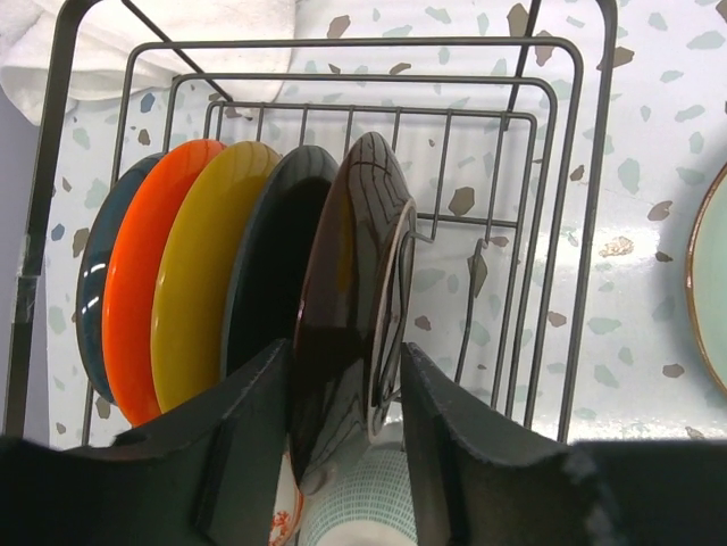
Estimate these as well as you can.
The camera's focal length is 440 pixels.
How far are the surface at (84, 65) and the surface at (512, 26) from each other? [centimetres] Round it. Format: JSON Answer: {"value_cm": 29}
How much distance separates the camera from the surface at (512, 26)? [centimetres] Round it. Format: JSON Answer: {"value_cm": 27}
Find out if the surface at (84, 65) is farther than 73 cm from the camera
Format: JSON Answer: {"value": false}
How far off is the surface at (32, 251) from whoever took this picture? [centimetres] Round it. Format: JSON Answer: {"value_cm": 22}
Tell me whether the surface at (318, 181) is closer to the camera than the surface at (668, 420). Format: JSON Answer: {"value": true}
How far does the surface at (318, 181) sit from the surface at (342, 155)? [centimetres] Round it. Format: JSON Answer: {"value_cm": 11}
